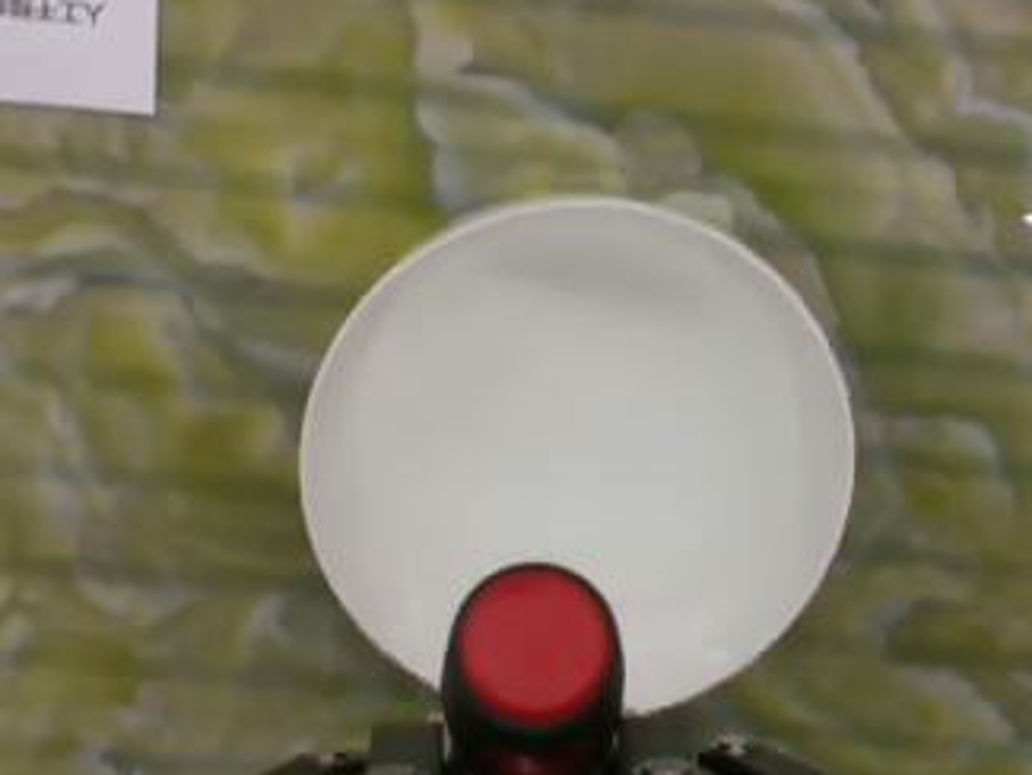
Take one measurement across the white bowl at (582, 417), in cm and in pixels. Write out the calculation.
Actual size ≈ 18.3 cm
Edge pixels: (305, 413), (853, 483)
Size in the image = √((853 - 305)² + (483 - 413)²) = 552 px
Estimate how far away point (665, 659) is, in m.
0.505
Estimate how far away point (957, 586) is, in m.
0.571
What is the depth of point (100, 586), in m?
0.566
